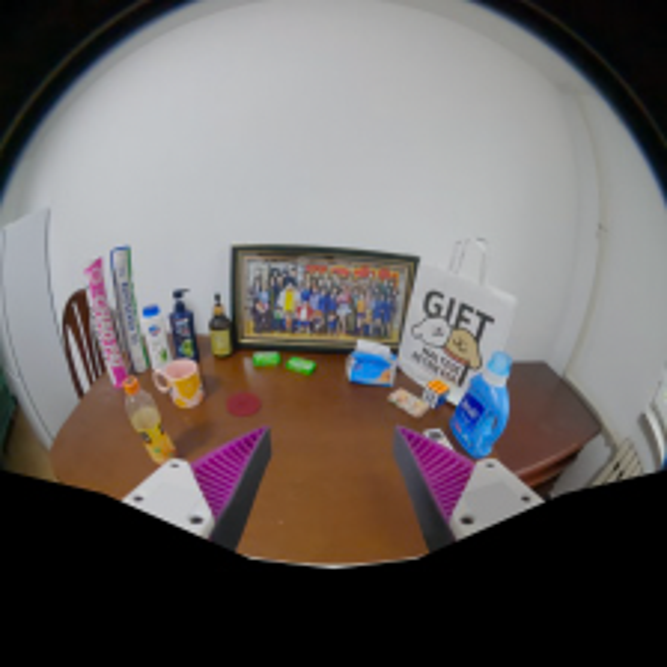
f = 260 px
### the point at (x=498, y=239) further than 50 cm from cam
Yes.

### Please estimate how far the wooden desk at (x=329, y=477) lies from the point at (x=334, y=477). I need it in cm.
1.2 cm.

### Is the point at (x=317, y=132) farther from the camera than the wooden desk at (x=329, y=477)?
Yes.

